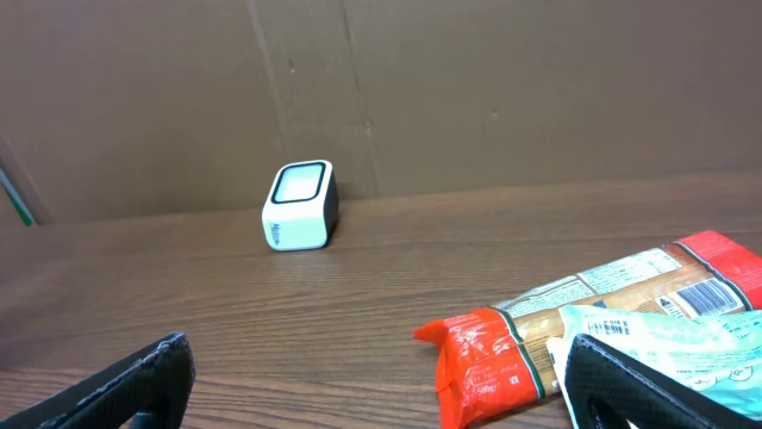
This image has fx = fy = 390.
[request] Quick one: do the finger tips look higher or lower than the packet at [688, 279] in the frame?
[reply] The finger tips are lower in the frame.
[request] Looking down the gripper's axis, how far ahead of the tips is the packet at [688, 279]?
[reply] It's 18.8 cm.
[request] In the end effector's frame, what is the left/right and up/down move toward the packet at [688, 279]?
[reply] It's 25.0 cm right and 10.6 cm down in the gripper's frame.
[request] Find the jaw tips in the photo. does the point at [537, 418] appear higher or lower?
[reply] The point at [537, 418] is lower in the photo.
